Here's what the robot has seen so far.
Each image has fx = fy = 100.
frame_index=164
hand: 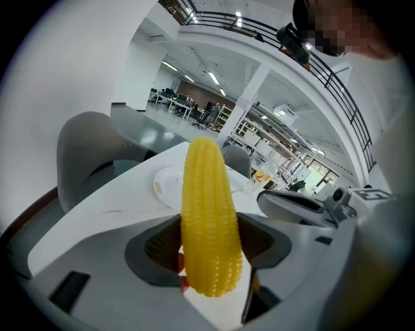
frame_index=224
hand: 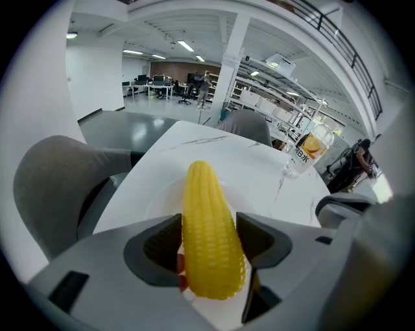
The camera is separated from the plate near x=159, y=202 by 0.128 meters.
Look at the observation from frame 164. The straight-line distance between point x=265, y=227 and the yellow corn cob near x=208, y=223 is 0.050 meters.
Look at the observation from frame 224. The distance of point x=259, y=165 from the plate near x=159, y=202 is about 0.247 meters.
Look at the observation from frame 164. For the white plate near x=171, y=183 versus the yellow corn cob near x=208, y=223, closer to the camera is the yellow corn cob.
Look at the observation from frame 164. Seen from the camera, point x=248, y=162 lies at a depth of 0.801 meters.
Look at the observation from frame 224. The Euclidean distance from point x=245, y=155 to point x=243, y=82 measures 2.005 meters.
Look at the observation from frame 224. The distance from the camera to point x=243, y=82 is 1.429 meters.
